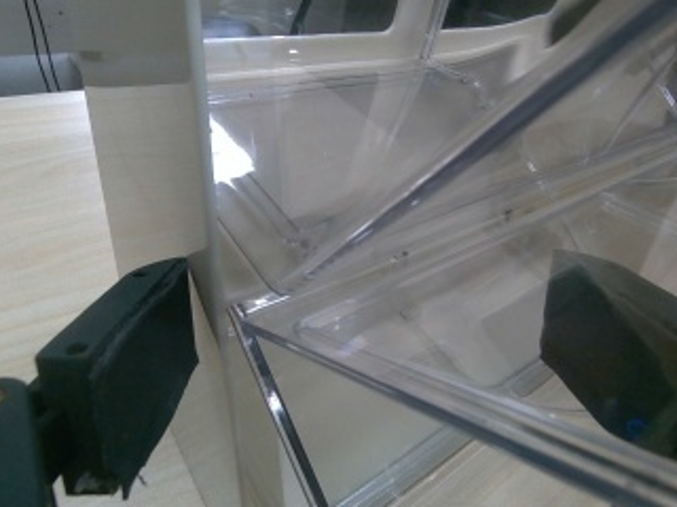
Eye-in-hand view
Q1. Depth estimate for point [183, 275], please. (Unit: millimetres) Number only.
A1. 91

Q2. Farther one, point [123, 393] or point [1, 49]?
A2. point [1, 49]

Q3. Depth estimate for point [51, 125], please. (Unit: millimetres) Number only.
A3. 336

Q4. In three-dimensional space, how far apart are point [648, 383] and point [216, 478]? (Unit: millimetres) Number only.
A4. 126

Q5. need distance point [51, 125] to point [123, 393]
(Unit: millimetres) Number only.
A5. 344

